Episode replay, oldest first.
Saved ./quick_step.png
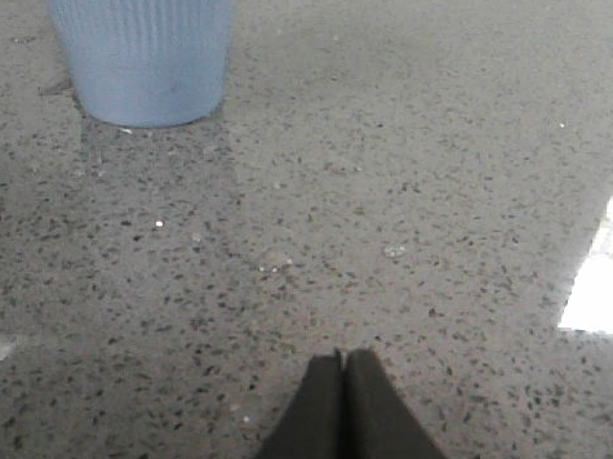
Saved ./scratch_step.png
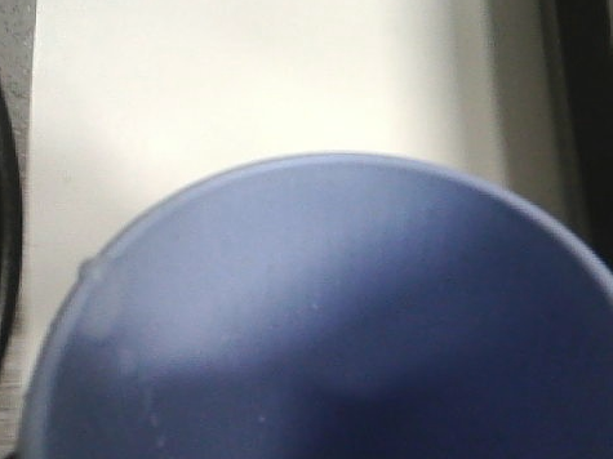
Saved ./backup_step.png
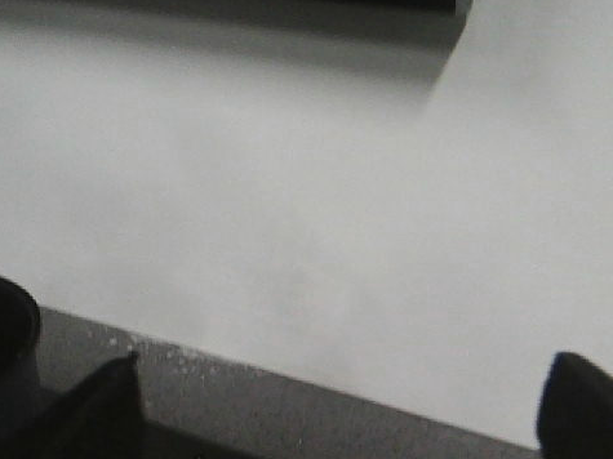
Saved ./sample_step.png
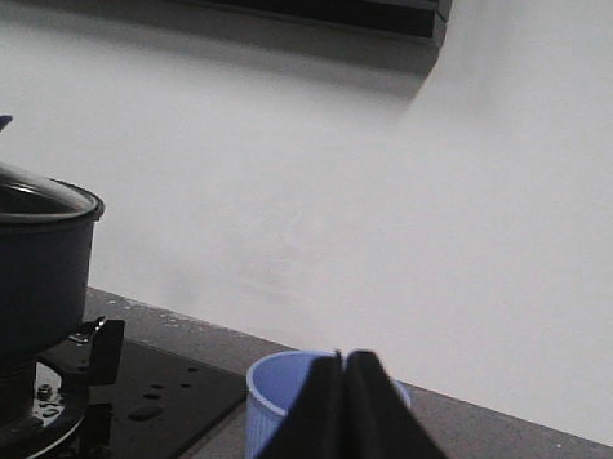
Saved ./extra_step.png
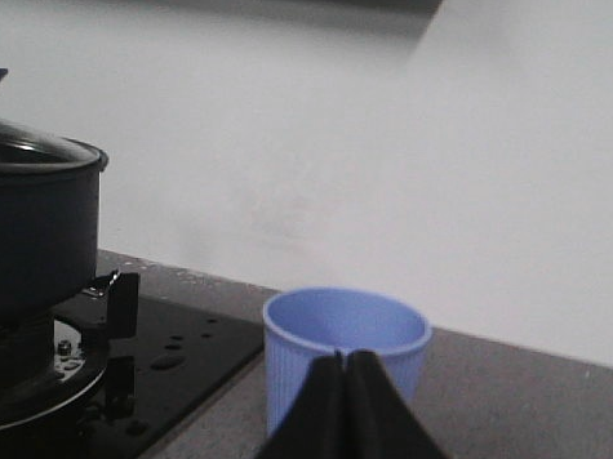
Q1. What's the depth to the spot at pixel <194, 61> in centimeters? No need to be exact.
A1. Approximately 62 cm.

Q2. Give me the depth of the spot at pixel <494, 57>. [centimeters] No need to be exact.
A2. Approximately 52 cm.

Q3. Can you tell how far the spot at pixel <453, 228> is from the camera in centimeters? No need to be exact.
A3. Approximately 56 cm.

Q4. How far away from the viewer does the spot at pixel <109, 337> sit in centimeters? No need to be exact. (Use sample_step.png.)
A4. Approximately 45 cm.

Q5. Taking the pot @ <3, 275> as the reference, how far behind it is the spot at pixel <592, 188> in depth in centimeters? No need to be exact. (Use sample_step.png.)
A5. Approximately 17 cm.

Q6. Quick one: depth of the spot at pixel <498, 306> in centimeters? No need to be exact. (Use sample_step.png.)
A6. Approximately 55 cm.

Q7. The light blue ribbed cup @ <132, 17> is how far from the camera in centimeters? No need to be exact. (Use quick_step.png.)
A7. Approximately 22 cm.

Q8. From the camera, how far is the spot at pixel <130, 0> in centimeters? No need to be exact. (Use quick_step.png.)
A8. Approximately 22 cm.

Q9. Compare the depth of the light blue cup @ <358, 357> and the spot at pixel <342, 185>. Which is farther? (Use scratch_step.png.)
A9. The light blue cup @ <358, 357>.

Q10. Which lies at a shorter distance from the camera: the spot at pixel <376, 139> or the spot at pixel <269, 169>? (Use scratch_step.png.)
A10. The spot at pixel <269, 169>.

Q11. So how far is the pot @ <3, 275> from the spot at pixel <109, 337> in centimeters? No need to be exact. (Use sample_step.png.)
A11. Approximately 12 cm.

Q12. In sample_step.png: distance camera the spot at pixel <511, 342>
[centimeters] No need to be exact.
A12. Approximately 56 cm.

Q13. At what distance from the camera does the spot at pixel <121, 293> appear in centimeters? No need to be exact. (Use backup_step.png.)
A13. Approximately 60 cm.

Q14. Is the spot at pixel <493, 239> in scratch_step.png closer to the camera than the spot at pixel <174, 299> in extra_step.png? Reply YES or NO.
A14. YES.

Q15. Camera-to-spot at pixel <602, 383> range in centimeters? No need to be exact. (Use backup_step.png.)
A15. Approximately 10 cm.

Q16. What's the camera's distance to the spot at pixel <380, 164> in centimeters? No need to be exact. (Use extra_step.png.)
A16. Approximately 57 cm.

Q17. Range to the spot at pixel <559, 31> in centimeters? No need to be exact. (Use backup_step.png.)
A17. Approximately 39 cm.

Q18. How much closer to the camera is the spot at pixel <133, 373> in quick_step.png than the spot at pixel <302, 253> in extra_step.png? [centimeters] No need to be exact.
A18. 45 cm.

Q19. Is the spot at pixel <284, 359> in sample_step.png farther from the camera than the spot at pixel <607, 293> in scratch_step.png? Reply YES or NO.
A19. YES.

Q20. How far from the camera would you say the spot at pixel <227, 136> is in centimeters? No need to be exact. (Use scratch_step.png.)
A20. Approximately 36 cm.

